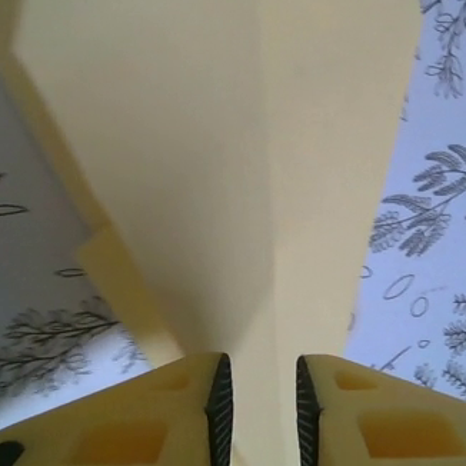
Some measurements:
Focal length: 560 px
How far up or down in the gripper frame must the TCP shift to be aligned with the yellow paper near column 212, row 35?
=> Up by 4.8cm.
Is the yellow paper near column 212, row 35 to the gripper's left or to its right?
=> Left.
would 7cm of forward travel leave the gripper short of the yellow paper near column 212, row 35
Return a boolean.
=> False
